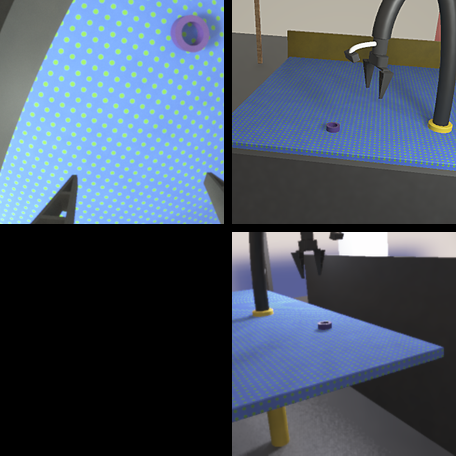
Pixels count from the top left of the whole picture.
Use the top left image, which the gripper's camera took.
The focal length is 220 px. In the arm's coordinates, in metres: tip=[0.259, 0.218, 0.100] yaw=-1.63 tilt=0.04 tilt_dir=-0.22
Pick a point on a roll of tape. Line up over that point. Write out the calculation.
Roll of tape: at (200, 30)
Where the gripper would land: (122, 107)
Offset right in the image ≈ 0.100 m
Offset up in the image ≈ 0.114 m
Image right, in the arm's axes = (cos(yaw), sin(yaw)) = (cos(-1.63), sin(-1.63)) = (-0.059, -0.998)
Image up, in the arm's axes = (-sin(yaw), cos(yaw)) = (0.998, -0.059)
Move = offset right × image right + offset up × image up = 0.100 × (-0.059, -0.998) + 0.114 × (0.998, -0.059) = (0.108, -0.107) m
Target = tip + move = (0.259, 0.218) + (0.108, -0.107) = (0.367, 0.111) m
Length of the move = √(0.108² + (-0.107)²) = 0.152 m
Lined up before the move (within 0.02 m)? 0.152 ≥ 0.02, so no
